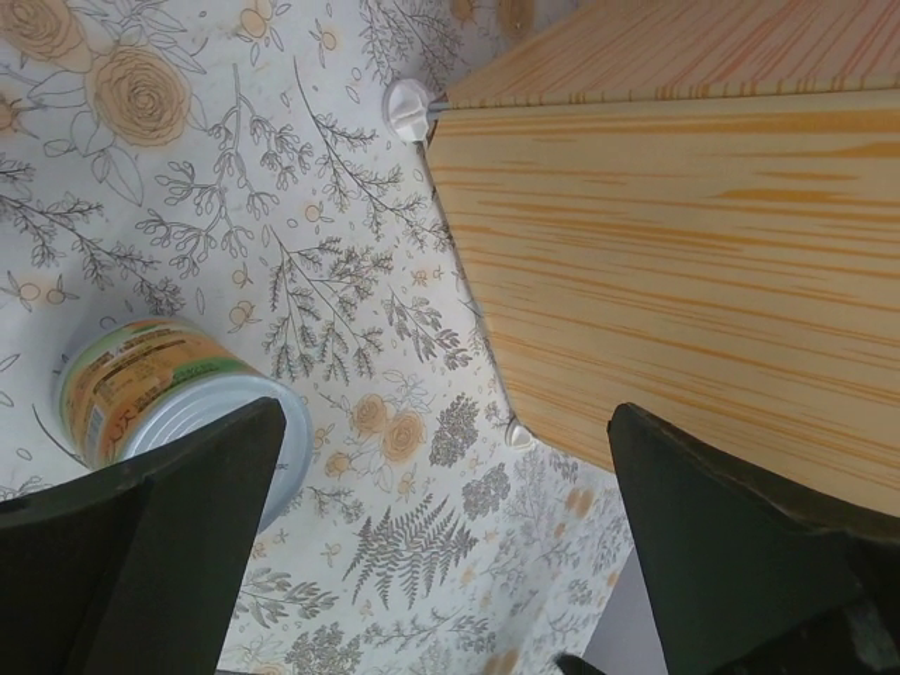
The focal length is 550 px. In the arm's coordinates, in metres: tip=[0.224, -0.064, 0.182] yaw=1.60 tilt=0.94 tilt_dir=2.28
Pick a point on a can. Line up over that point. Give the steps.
Can: pixel (155, 378)
Where the gripper would land: (181, 299)
Error right in the picture: about -0.037 m
Error up in the picture: about -0.010 m
Picture right, in the arm's axes = (cos(yaw), sin(yaw)) = (cos(1.60), sin(1.60)) = (-0.029, 1.000)
Picture up, in the arm's axes = (-sin(yaw), cos(yaw)) = (-1.000, -0.029)
Move = error right * picture right + error up * picture up = -0.037 * (-0.029, 1.000) + (-0.010) * (-1.000, -0.029) = (0.011, -0.037) m
New position = tip + move = (0.224, -0.064) + (0.011, -0.037) = (0.235, -0.101) m
Distance to move = sqrt(0.011^2 + (-0.037)^2) = 0.039 m
Lined up to begin with (within 0.02 m)? 0.039 >= 0.02, so no
